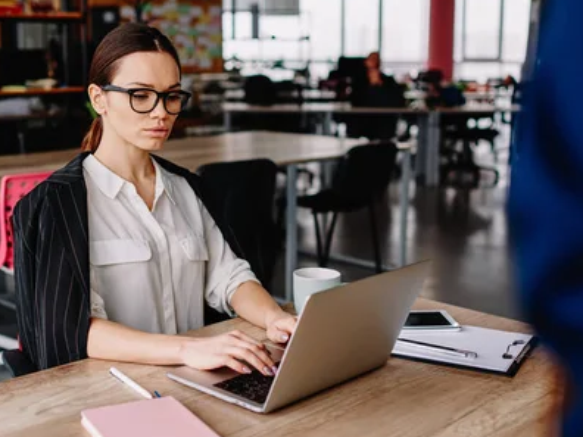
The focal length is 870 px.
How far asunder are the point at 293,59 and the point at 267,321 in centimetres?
1470

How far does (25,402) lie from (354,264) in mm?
4731

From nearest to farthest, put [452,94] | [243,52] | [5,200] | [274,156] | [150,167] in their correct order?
[150,167] → [5,200] → [274,156] → [452,94] → [243,52]

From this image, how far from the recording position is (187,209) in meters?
2.17

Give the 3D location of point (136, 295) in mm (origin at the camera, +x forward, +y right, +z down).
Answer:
(2020, -362, 179)

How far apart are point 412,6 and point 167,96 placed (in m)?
16.0

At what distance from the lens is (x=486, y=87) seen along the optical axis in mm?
12223

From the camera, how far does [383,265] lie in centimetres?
598

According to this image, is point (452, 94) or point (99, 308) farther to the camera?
point (452, 94)

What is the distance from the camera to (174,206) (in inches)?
83.8

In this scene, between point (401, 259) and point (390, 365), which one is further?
point (401, 259)

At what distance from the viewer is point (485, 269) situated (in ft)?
19.1

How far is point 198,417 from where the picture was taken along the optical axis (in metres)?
1.40

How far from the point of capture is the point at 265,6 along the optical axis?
15.9 metres

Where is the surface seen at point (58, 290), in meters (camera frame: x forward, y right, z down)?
(1.82, -0.49, 0.15)

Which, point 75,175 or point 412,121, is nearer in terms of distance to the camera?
point 75,175

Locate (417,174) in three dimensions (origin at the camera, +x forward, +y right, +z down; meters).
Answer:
(9.73, 1.38, -0.49)

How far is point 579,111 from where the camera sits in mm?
492

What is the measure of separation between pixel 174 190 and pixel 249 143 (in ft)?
11.5

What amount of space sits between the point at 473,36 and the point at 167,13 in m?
8.08

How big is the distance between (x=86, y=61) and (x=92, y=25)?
157 centimetres

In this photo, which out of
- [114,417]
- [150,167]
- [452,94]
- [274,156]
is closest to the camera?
[114,417]

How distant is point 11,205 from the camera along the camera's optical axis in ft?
11.4
